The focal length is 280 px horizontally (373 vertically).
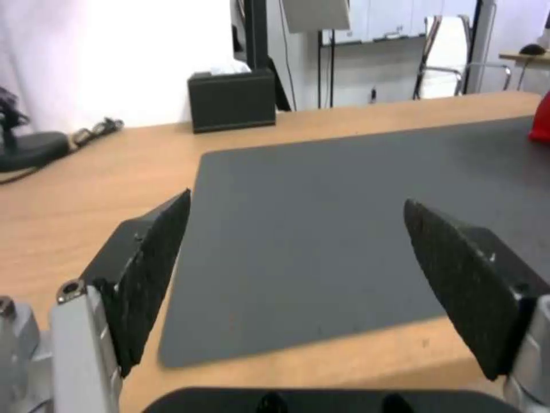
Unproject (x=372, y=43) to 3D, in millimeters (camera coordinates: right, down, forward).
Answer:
(1023, -1274, 2871)

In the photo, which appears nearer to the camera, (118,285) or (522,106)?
(118,285)

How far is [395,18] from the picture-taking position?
105.64 inches

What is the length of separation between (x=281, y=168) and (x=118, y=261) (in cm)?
39.8

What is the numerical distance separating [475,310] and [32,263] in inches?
15.53

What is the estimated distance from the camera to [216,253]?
301 mm

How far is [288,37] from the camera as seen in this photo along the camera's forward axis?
2.721 m

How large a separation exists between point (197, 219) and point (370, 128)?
43.6cm

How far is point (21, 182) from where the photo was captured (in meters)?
0.469

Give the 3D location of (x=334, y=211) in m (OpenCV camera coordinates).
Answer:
(0.077, 0.004, 0.355)

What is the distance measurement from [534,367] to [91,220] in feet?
1.405

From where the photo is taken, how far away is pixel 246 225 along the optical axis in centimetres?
34.1

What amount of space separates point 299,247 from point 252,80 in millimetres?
411

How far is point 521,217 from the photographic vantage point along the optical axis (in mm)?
321

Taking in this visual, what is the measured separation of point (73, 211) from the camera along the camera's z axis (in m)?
0.387

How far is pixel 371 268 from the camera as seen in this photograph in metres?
0.271

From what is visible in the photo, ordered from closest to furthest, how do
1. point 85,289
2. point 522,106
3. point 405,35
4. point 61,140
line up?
point 85,289
point 61,140
point 522,106
point 405,35

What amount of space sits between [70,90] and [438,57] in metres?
2.629

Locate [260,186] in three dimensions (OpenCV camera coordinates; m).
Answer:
(-0.020, -0.024, 0.423)

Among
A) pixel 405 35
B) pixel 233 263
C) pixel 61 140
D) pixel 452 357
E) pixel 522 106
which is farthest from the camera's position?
pixel 405 35

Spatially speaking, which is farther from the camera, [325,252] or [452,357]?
[325,252]

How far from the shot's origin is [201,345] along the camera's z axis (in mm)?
215

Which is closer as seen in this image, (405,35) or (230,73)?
(230,73)
